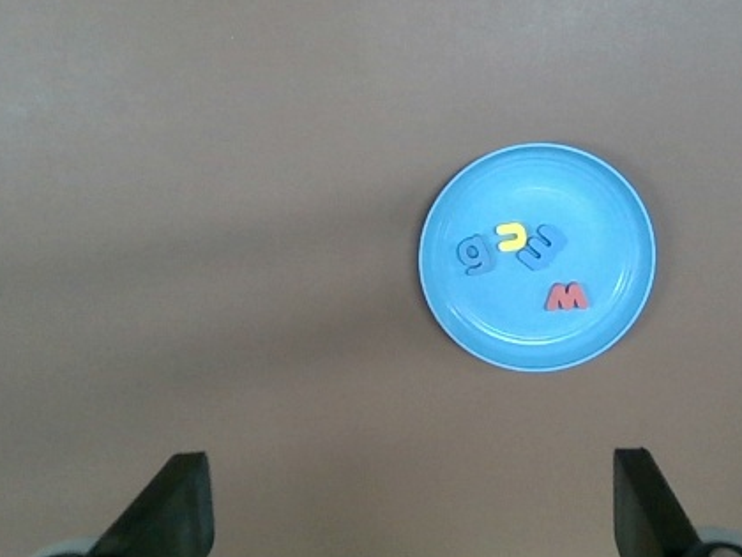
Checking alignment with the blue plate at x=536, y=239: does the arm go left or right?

Right

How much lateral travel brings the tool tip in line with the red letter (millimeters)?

106 mm to the right

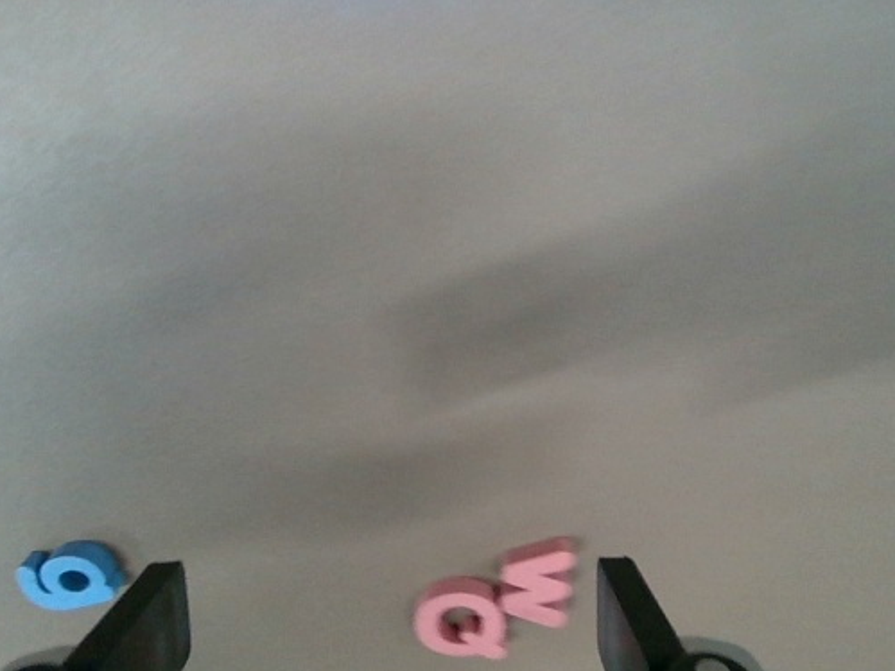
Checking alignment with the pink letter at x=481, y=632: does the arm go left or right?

Right

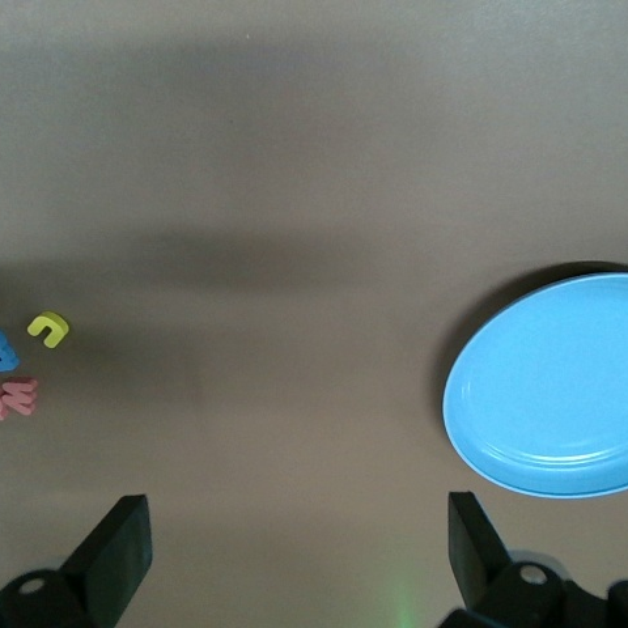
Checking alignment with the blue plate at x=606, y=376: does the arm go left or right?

Right

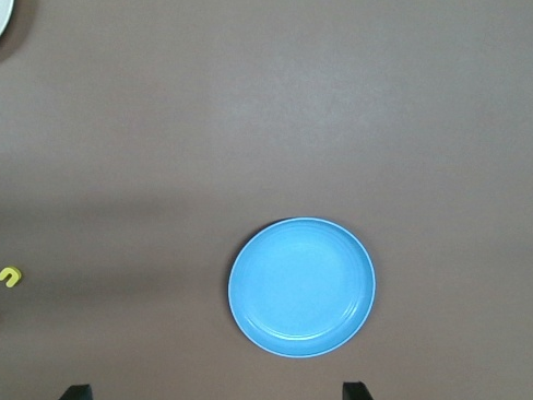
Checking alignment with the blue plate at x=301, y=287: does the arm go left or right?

Right

